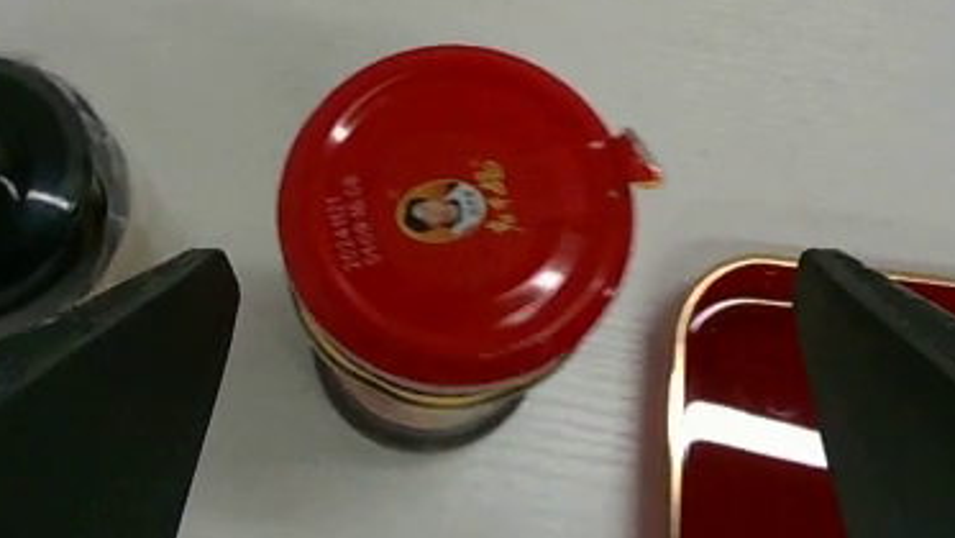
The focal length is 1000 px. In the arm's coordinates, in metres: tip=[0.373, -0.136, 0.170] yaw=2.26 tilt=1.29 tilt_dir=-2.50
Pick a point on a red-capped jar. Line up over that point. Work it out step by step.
Red-capped jar: at (454, 211)
Going straight down, the gripper lands at: (488, 317)
Error right in the picture ≈ -0.007 m
Error up in the picture ≈ 0.019 m
Picture right, in the arm's axes = (cos(yaw), sin(yaw)) = (cos(2.26), sin(2.26)) = (-0.636, 0.772)
Picture up, in the arm's axes = (-sin(yaw), cos(yaw)) = (-0.772, -0.636)
Move = error right × picture right + error up × picture up = -0.007 × (-0.636, 0.772) + 0.019 × (-0.772, -0.636) = (-0.010, -0.017) m
New position = tip + move = (0.373, -0.136) + (-0.010, -0.017) = (0.363, -0.153) m
Distance to move = √((-0.010)² + (-0.017)²) = 0.01972 m
Lined up before the move (within 0.02 m)? 0.01972 < 0.02, so yes
